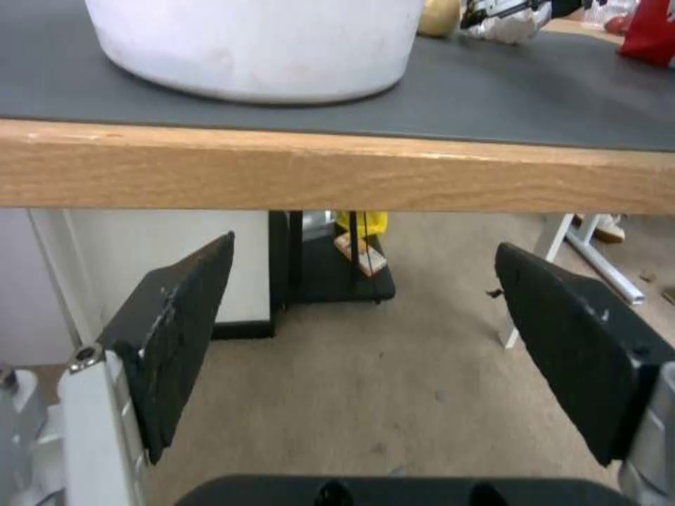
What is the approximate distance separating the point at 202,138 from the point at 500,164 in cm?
12.9

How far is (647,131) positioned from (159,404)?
0.879 ft

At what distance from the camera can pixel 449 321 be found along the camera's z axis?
3.937ft

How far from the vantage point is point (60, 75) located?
6.33 inches

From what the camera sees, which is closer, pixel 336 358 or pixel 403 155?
pixel 403 155

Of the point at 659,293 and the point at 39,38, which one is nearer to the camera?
the point at 39,38

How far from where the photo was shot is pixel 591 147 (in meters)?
0.17

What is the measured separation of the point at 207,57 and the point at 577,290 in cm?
14.7

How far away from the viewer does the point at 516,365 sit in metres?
1.09

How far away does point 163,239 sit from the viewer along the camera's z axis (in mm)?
919

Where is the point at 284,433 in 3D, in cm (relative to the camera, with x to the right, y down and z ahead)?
(-13.1, 34.0, 86.8)

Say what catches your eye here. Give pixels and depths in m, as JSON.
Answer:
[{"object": "bowl", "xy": [253, 43], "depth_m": 0.141}]

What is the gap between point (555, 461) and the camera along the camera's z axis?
0.88 meters

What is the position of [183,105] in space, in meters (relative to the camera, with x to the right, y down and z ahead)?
(-0.068, -0.049, 0.151)

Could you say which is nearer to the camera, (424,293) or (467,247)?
(424,293)

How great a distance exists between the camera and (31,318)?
884mm

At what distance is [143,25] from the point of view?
0.467 ft
